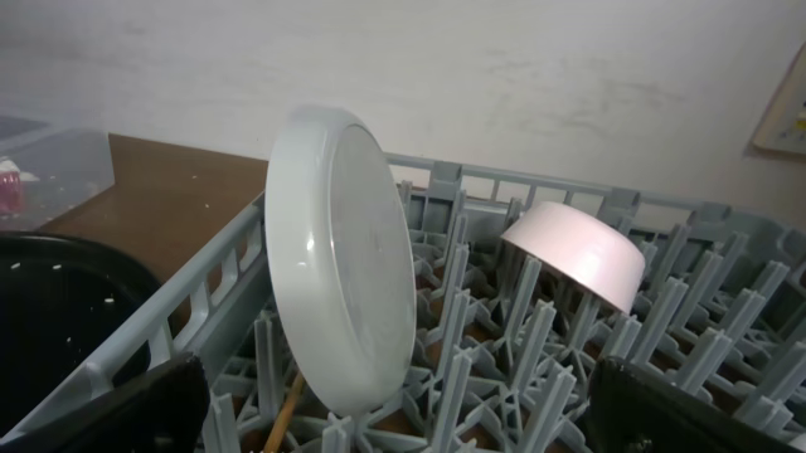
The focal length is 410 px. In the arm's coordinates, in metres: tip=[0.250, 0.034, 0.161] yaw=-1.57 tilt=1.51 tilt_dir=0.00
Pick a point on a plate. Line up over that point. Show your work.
Plate: at (341, 277)
Going straight down, the gripper lands: below the picture
Error right in the picture: about -0.023 m
Error up in the picture: about 0.083 m
Picture right, in the arm's axes = (cos(yaw), sin(yaw)) = (cos(-1.57), sin(-1.57)) = (0.001, -1.000)
Picture up, in the arm's axes = (-sin(yaw), cos(yaw)) = (1.000, 0.001)
Move = error right * picture right + error up * picture up = -0.023 * (0.001, -1.000) + 0.083 * (1.000, 0.001) = (0.083, 0.023) m
New position = tip + move = (0.250, 0.034) + (0.083, 0.023) = (0.333, 0.057) m
Distance to move = sqrt(0.083^2 + 0.023^2) = 0.086 m
Lined up already (within 0.02 m)? 0.086 >= 0.02, so no
